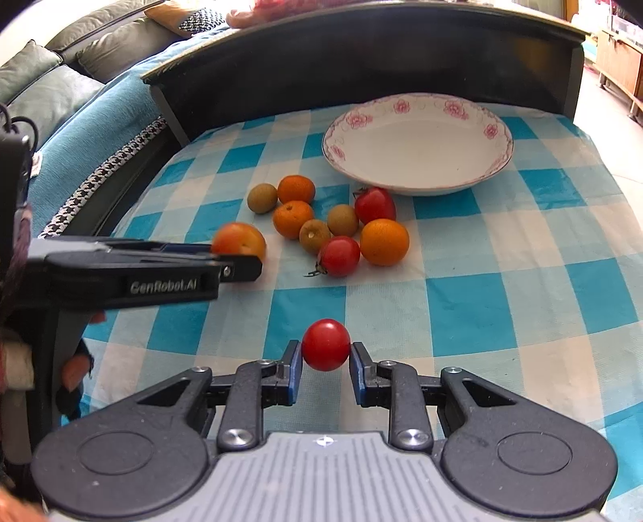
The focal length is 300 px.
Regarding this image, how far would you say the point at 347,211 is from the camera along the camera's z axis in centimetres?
22.5

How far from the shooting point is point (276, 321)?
0.210 meters

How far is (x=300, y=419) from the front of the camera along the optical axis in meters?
0.166

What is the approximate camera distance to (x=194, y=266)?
0.119 m

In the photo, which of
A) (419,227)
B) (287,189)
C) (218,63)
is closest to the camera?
(419,227)

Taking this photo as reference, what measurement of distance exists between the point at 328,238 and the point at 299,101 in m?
0.270

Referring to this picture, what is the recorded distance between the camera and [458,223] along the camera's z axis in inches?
8.50

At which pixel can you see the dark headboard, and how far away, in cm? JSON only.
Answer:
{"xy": [362, 52], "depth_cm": 28.8}

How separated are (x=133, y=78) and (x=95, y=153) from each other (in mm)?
200

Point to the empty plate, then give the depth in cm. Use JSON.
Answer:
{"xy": [418, 177], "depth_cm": 24.6}

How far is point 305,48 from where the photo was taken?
0.967 feet

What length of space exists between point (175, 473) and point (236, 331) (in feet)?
0.572

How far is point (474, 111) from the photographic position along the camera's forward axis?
252 millimetres

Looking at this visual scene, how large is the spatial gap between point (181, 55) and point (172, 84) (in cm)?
7.2

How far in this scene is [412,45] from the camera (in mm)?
262

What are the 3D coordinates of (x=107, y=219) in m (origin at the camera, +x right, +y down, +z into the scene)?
(-0.359, -0.100, 0.392)

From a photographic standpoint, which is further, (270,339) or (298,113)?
(298,113)

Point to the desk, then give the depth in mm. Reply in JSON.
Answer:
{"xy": [523, 281], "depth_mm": 173}

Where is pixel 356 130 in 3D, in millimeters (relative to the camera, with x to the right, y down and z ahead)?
(34, -161, 295)

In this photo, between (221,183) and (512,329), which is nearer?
(512,329)
